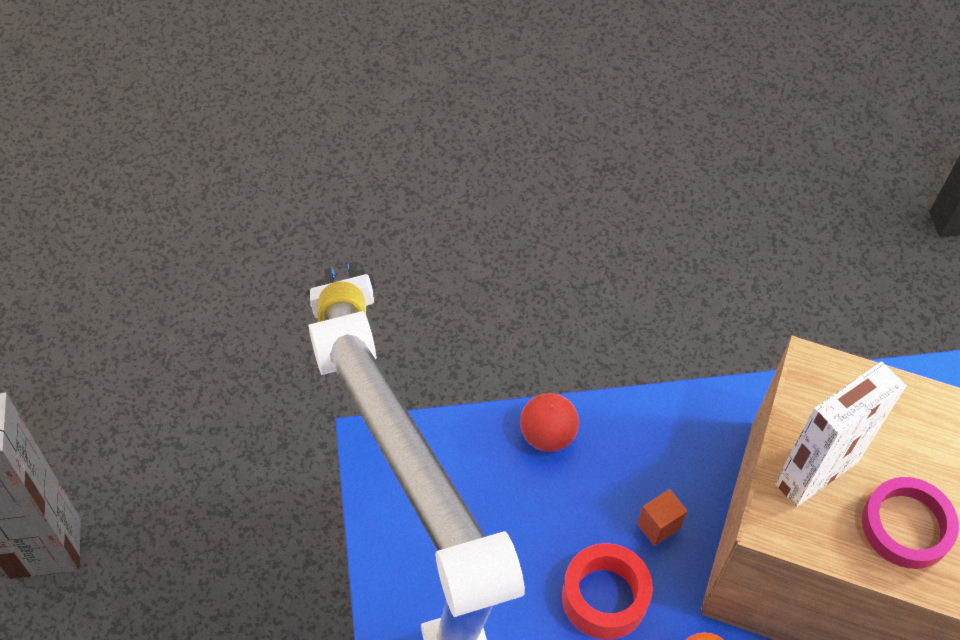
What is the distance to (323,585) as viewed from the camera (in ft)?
8.15

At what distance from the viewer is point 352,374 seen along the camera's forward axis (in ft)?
4.65

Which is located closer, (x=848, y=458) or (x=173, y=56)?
(x=848, y=458)

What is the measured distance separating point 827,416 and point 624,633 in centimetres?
45.2

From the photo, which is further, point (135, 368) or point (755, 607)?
point (135, 368)

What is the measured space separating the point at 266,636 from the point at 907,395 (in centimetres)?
136.9

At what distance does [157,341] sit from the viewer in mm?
2769

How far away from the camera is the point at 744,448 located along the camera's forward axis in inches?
69.92

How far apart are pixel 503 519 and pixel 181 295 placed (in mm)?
1359

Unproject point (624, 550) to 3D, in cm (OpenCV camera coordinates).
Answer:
(18.5, 29.5, 163.9)

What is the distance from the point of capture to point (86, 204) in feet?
9.71

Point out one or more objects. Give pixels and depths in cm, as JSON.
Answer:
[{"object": "block", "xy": [662, 517], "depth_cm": 165.3}, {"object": "box", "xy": [839, 433], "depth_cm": 131.9}]

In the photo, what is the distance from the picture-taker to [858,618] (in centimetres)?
149.5

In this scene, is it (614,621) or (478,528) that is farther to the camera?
(614,621)

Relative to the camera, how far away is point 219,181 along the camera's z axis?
9.865ft

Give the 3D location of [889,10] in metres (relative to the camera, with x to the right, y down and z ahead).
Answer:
(1.079, -0.816, 3.372)

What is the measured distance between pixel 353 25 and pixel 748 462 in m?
2.01

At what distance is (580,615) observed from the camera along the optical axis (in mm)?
1592
